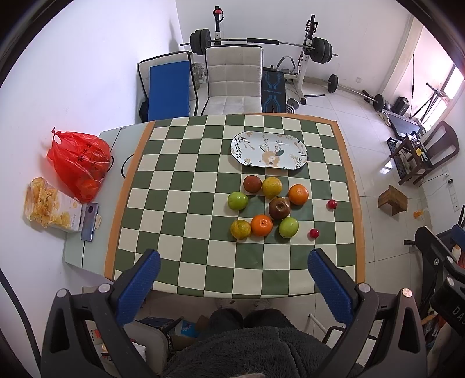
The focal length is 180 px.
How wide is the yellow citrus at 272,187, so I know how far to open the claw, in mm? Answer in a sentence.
The yellow citrus at 272,187 measures 65 millimetres across.
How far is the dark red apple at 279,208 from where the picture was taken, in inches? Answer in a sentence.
Measured from the camera, the dark red apple at 279,208 is 19.6 inches away.
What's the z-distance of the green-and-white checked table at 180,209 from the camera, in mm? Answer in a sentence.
From the lens, the green-and-white checked table at 180,209 is about 559 millimetres away.
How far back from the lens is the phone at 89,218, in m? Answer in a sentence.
From the lens, the phone at 89,218 is about 0.540 metres away.
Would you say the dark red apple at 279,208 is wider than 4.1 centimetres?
Yes
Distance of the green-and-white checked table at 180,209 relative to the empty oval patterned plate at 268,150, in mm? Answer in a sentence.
The empty oval patterned plate at 268,150 and the green-and-white checked table at 180,209 sit about 379 millimetres from each other.
